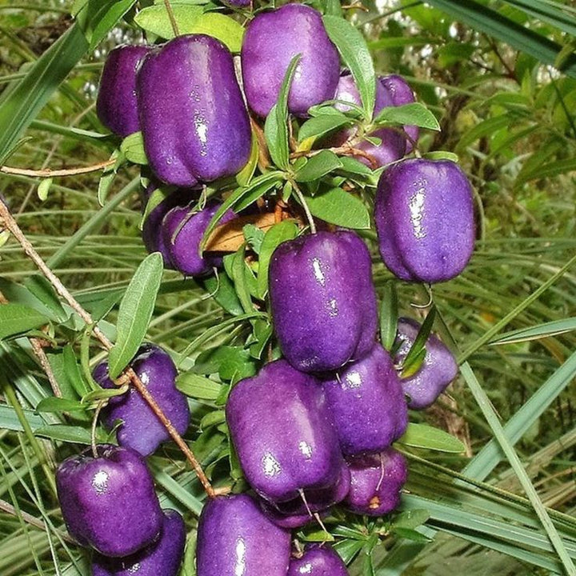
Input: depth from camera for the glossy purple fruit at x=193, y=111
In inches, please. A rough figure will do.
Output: 8 inches
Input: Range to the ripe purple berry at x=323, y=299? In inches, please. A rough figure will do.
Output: 8 inches
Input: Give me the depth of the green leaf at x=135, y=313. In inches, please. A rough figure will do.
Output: 9 inches
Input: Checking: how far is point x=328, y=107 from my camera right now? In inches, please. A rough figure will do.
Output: 8 inches
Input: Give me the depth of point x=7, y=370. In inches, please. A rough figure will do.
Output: 10 inches
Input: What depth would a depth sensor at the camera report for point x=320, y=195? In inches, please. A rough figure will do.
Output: 8 inches
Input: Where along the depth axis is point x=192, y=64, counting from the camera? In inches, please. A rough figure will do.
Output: 8 inches
